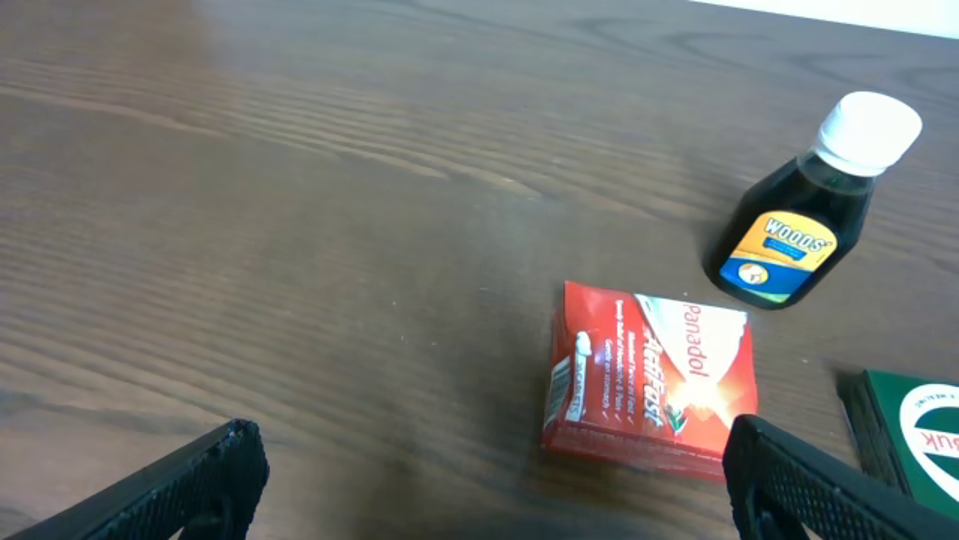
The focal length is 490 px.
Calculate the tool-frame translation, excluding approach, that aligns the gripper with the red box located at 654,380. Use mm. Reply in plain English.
To center the red box located at 654,380 on the tool axis, the gripper moves 70 millimeters to the right and 54 millimeters down.
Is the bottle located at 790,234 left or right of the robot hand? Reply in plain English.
The side of the gripper that the bottle located at 790,234 is on is the right.
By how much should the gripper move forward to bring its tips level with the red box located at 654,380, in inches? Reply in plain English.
Only counting the approach direction, the red box located at 654,380 is forward of the fingertip plane by 3.4 inches.
